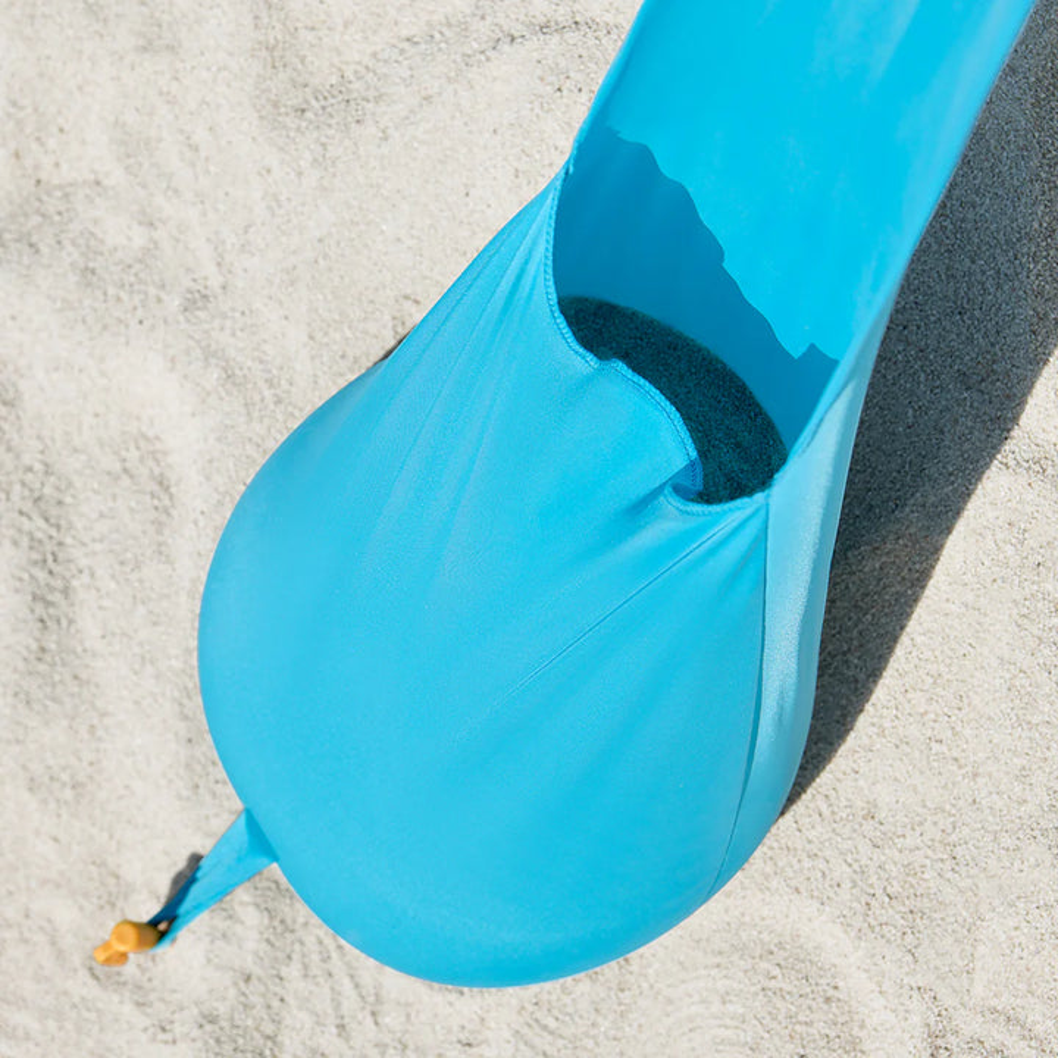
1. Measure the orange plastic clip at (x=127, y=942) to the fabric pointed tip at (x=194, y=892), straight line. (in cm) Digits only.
3.6
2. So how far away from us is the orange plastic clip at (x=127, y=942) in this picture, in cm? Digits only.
80.1
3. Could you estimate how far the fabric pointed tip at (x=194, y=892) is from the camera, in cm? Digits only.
81.2
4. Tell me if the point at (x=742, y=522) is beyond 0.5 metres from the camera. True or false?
true
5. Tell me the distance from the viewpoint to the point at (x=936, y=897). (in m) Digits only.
0.877
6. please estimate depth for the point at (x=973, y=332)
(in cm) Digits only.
89.3
